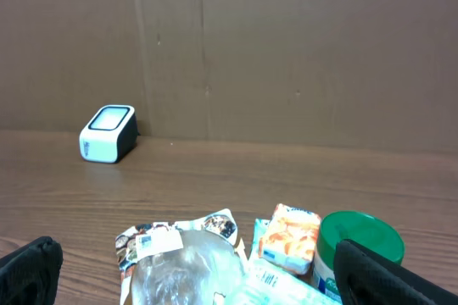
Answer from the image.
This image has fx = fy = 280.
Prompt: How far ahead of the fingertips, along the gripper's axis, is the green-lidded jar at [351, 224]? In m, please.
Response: ~0.128 metres

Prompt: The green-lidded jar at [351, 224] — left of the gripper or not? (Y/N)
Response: N

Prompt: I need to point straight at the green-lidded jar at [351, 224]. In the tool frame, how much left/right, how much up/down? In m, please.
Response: right: 0.135 metres, then down: 0.094 metres

